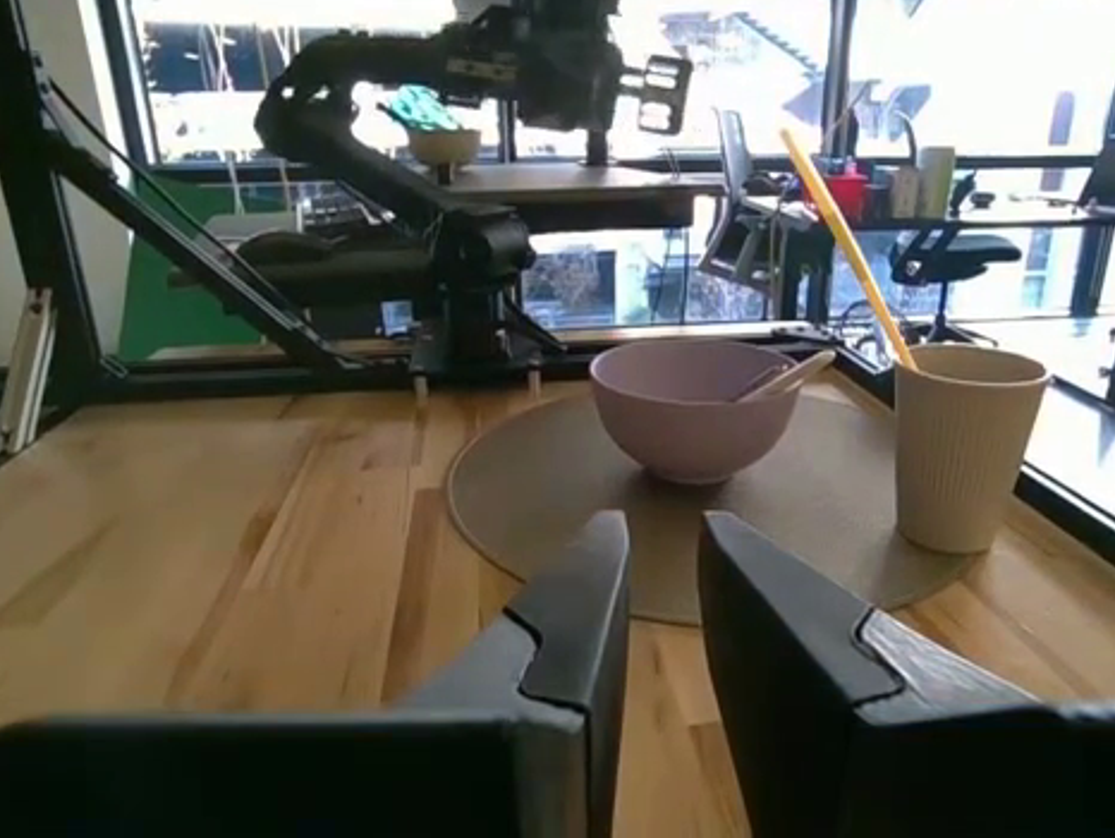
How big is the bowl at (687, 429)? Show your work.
Real size: about 12.4 cm
Edges: (599, 411), (790, 411)
Size in pixels = 790 - 599 = 191 px
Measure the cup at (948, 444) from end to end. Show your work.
Real size: about 12.1 cm
Edges: (916, 541), (981, 348)
Size in pixels = sqrt((981 - 916)^2 + (541 - 348)^2) = 204 px
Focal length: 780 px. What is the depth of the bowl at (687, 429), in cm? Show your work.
Depth = focal length * real size / size in pixels = 780 * 12.4 / 191 = 50.6 cm
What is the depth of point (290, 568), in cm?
43.6
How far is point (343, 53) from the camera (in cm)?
71.4
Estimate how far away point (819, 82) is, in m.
3.47
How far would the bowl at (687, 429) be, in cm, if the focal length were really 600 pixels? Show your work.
Depth = focal length * real size / size in pixels = 600 * 12.4 / 191 = 39.0 cm
